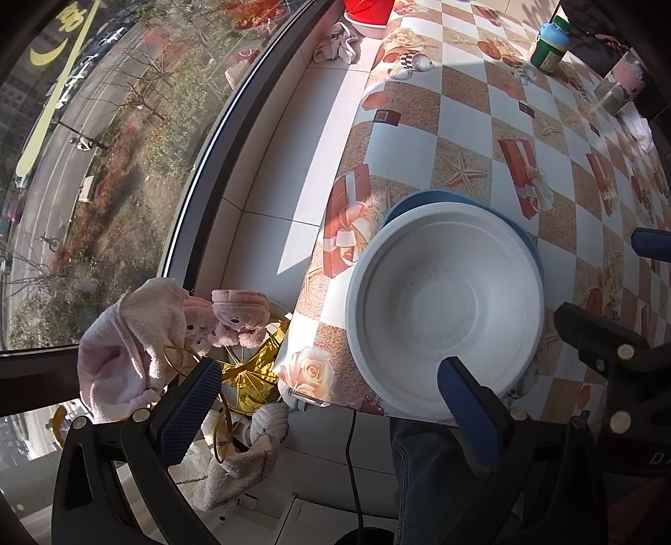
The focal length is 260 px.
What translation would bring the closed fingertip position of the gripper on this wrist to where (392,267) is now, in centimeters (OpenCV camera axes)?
(4.2, -4.7, 4.2)

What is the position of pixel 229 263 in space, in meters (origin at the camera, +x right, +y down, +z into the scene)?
(-0.344, -0.075, 0.837)

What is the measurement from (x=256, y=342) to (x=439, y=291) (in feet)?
1.569

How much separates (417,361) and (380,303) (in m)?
0.052

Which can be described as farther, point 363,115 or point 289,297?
point 289,297

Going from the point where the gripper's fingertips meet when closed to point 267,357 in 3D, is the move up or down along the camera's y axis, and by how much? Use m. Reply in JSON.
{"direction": "down", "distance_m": 0.163}

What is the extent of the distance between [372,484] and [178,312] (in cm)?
86.8

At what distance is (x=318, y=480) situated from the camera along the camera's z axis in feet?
2.467

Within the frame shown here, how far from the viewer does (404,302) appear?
187 mm

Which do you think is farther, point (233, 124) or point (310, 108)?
point (310, 108)

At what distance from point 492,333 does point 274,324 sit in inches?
21.57

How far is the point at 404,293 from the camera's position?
186mm

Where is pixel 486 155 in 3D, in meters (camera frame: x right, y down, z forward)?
(0.156, -0.130, 0.202)

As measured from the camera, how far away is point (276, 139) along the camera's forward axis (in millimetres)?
849

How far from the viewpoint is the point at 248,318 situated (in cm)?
54.0

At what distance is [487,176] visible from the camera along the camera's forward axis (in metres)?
0.201

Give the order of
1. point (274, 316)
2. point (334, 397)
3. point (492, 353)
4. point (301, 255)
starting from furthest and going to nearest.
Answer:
1. point (301, 255)
2. point (274, 316)
3. point (334, 397)
4. point (492, 353)

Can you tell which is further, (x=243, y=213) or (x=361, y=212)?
(x=243, y=213)

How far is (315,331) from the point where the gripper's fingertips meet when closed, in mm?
83

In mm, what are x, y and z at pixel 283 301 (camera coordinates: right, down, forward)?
(-147, 50, 798)

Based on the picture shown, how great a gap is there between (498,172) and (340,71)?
3.421 feet

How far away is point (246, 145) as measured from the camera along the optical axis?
747 mm

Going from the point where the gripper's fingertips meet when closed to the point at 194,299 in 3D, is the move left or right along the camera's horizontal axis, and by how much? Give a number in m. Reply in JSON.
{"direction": "left", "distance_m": 0.302}

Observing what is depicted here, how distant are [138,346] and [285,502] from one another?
92.4 cm

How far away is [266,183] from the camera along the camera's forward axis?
2.751 ft

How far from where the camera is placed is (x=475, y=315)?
17.8cm

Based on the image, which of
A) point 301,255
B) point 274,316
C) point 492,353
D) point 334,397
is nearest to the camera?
point 492,353
